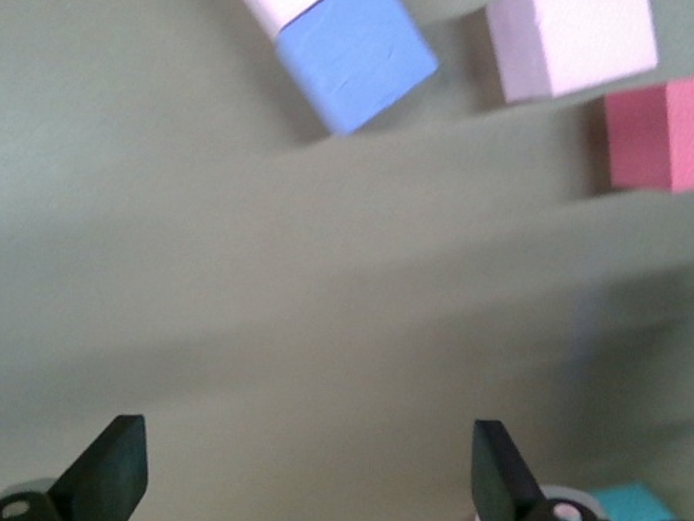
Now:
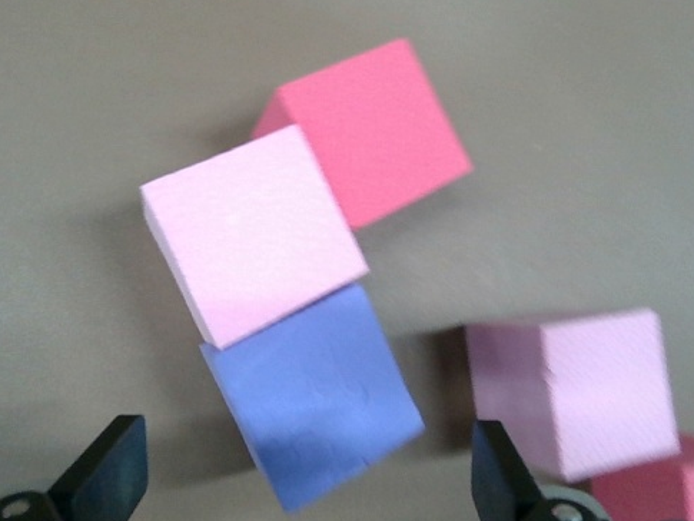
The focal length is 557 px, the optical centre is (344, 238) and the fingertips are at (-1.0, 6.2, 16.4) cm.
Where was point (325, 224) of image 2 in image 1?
out of view
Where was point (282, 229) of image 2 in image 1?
out of view
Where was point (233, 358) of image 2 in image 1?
[292, 34]
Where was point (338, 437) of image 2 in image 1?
[375, 80]
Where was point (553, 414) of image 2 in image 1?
[544, 48]
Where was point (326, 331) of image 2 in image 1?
[356, 5]
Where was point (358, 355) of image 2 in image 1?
[382, 20]
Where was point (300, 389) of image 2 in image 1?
[343, 50]
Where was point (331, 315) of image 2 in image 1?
out of view
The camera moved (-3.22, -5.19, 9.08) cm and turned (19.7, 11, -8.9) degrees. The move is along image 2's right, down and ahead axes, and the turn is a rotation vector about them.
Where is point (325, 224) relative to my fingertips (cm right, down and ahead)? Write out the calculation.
Same point in image 1: out of view, so can't triangulate
Estimated depth: about 20.2 cm
Right of the camera = (x - centre x) * depth / focal length = (325 - 344) * 20.2 / 557 = -0.7 cm
Down from the camera = (y - centre y) * depth / focal length = (224 - 238) * 20.2 / 557 = -0.5 cm
Offset = (right, down, depth) - fingertips = (-0.7, -0.5, 20.2) - (-1.0, 6.2, 16.4) = (0.3, -6.7, 3.8) cm
Between the fingers? no
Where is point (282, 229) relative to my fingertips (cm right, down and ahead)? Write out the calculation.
Same point in image 1: out of view, so can't triangulate
Estimated depth: about 19.7 cm
Right of the camera = (x - centre x) * depth / focal length = (282 - 344) * 19.7 / 557 = -2.2 cm
Down from the camera = (y - centre y) * depth / focal length = (229 - 238) * 19.7 / 557 = -0.3 cm
Offset = (right, down, depth) - fingertips = (-2.2, -0.3, 19.7) - (-1.0, 6.2, 16.4) = (-1.2, -6.5, 3.3) cm
Between the fingers? no
